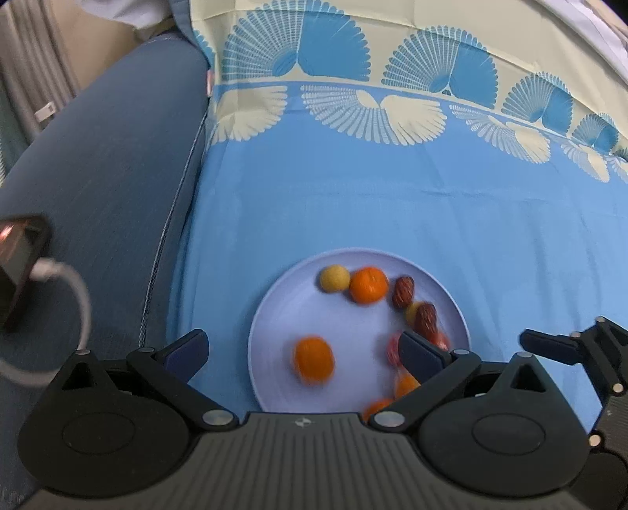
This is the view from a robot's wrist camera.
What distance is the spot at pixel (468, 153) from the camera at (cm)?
The spot at pixel (468, 153) sits about 41.8 cm away.

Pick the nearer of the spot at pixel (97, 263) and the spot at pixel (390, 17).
the spot at pixel (97, 263)

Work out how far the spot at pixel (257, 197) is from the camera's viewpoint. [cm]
About 35.8 cm.

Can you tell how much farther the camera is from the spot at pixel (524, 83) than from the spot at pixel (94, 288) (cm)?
By about 26.5 cm.

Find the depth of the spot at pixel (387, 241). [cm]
Estimated at 32.6 cm.

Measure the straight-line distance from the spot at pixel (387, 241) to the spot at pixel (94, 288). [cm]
roughly 29.3 cm

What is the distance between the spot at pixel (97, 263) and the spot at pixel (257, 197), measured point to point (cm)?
Looks like 22.3 cm.

